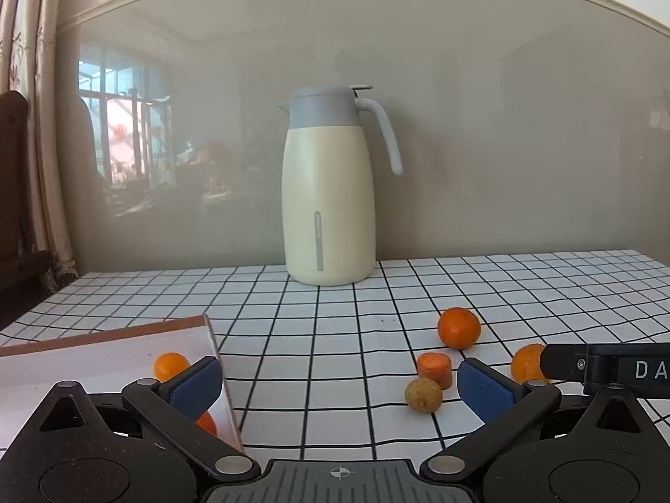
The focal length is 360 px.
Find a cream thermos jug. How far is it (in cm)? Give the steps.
Pixel: (328, 194)
Edges: (341, 86), (342, 285)
Span in the image = √((342 - 341)² + (285 - 86)²) = 199 px
Real span ≈ 26.8 cm
Distance from the camera = focal length × real span / span in the image = 360 × 26.8 / 199 = 48.5 cm
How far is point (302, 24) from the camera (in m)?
0.51
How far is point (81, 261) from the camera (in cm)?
62.7
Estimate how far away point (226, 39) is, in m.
0.51
